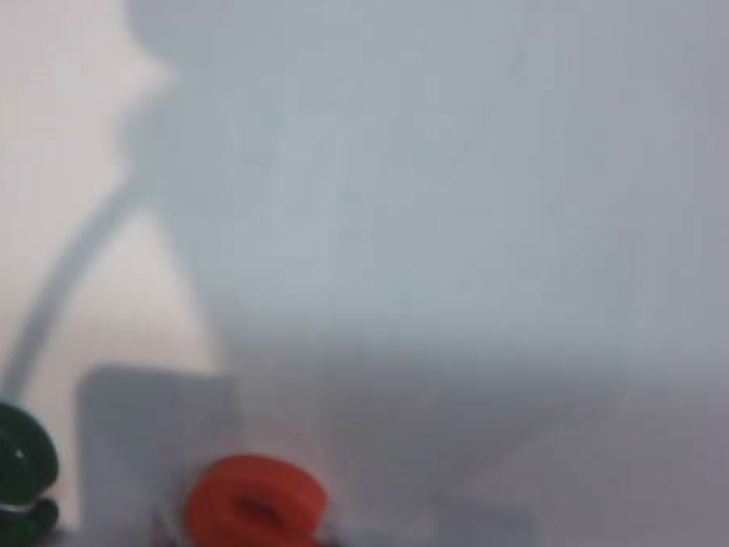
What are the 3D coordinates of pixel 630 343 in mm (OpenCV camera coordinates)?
(31, 8, 88)

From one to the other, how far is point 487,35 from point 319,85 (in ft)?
0.065

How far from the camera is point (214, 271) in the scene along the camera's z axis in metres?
0.094

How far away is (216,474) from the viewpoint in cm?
9.6

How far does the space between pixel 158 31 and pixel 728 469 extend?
0.087 m

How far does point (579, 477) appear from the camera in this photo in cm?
9.4

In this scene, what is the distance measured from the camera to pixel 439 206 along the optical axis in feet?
0.287

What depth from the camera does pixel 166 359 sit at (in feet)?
0.323

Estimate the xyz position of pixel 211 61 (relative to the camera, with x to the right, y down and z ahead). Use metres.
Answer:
(-0.019, -0.026, 0.087)

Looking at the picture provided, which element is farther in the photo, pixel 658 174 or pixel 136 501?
pixel 136 501

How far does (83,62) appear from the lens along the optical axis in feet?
0.293

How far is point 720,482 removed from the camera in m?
0.091

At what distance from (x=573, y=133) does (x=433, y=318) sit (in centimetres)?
2.7

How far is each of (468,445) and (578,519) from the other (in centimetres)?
1.7

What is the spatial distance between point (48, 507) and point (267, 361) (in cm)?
4.3

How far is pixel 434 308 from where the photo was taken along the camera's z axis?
0.298ft

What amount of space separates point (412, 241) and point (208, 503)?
44 mm

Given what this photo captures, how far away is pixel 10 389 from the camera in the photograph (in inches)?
4.07

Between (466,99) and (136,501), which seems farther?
(136,501)

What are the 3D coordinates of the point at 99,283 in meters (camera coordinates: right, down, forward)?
(-0.036, 0.001, 0.097)
